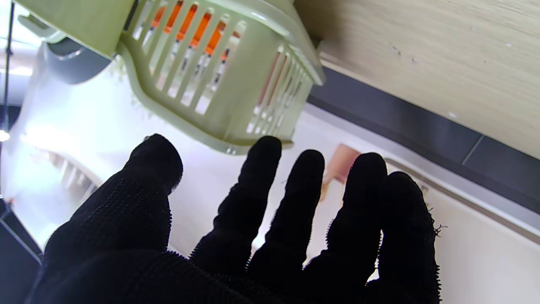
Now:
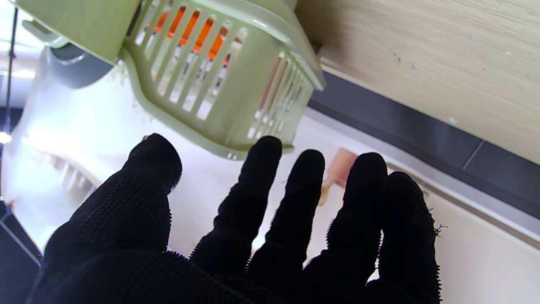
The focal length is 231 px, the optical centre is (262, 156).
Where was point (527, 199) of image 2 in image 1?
[526, 194]
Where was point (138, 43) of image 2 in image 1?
[136, 37]
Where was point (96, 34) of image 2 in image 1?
[93, 28]
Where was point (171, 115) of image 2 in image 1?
[169, 110]
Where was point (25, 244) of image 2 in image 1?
[26, 242]
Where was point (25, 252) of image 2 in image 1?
[27, 250]
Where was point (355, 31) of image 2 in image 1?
[355, 25]
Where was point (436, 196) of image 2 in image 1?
[435, 191]
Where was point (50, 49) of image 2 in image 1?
[47, 44]
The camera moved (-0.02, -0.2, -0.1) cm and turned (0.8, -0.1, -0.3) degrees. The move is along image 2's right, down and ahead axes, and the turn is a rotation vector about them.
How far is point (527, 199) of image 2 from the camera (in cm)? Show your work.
Match in image 1: (526, 194)
Lens distortion: too large to triangulate
Depth ≈ 42.6 cm
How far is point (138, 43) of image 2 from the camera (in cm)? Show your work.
Match in image 1: (136, 37)
Lens distortion: small
Without the rotation = (136, 37) rotated by (-0.8, 0.1, 0.3) degrees = (138, 41)
Shift in y = 41 − 43 = -2 px, too small to triangulate
Depth ≈ 26.2 cm
